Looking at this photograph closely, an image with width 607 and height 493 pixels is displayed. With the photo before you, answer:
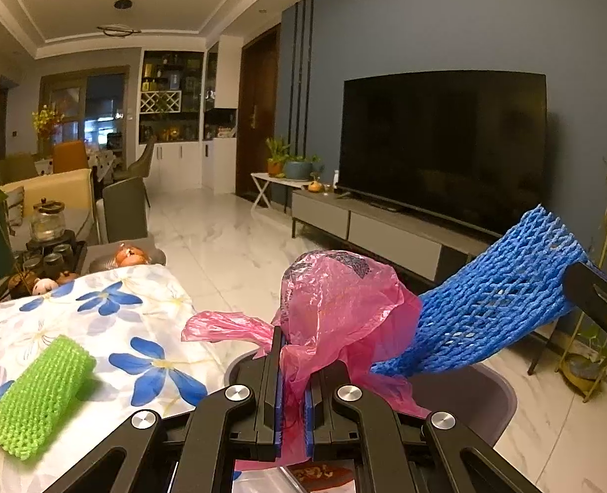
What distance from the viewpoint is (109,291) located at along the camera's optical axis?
343 mm

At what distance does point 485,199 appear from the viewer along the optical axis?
1306mm

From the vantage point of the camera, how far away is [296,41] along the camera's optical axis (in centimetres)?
262.7

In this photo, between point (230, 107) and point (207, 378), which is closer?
point (207, 378)

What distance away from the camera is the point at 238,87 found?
390.4 cm

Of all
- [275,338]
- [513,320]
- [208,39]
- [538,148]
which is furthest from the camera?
[208,39]

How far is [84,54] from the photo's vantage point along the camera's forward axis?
296.8cm

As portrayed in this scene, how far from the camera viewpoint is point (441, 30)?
4.448 feet

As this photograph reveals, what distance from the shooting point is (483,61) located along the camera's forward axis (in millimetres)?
1203

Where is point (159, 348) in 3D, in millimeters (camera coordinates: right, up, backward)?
(-140, -98, -258)

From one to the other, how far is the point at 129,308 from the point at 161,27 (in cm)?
472.6

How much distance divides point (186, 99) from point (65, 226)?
4196 mm

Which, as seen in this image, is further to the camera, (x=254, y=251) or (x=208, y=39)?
(x=208, y=39)

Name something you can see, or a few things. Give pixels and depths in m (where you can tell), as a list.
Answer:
- crumpled pink plastic bag [337, 303]: 0.105 m
- grey trash bin [490, 392]: 0.245 m
- green foam net [42, 404]
- floral tablecloth [139, 322]: 0.293 m
- blue foam net [495, 303]

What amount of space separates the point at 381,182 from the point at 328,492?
5.930 ft

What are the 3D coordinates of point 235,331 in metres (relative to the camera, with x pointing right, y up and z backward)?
(-0.030, -0.038, -0.128)

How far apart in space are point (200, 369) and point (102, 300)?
0.175 metres

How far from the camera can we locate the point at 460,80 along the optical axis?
4.157ft
